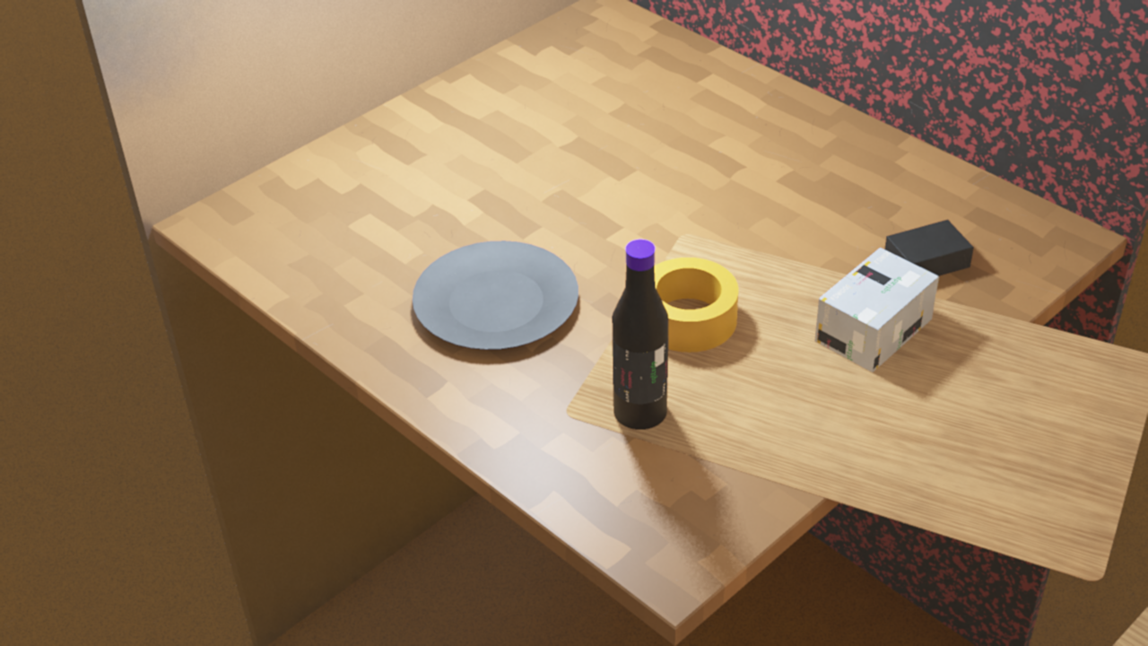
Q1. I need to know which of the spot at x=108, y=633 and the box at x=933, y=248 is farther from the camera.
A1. the spot at x=108, y=633

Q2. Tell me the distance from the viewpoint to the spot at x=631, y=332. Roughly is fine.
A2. approximately 5 feet

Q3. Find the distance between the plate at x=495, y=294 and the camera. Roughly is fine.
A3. approximately 6 feet

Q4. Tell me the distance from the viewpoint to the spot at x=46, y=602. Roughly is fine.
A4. approximately 9 feet

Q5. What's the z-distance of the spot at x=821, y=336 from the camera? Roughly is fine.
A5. approximately 6 feet

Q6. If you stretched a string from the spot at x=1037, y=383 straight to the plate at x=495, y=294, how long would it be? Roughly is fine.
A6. approximately 2 feet

